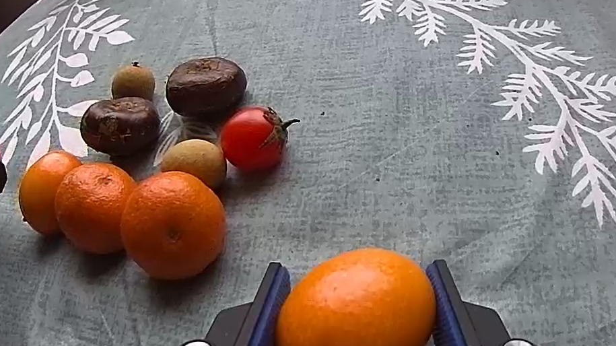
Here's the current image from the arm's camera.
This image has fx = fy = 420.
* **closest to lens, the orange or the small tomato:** the orange
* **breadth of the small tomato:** 2.8 cm
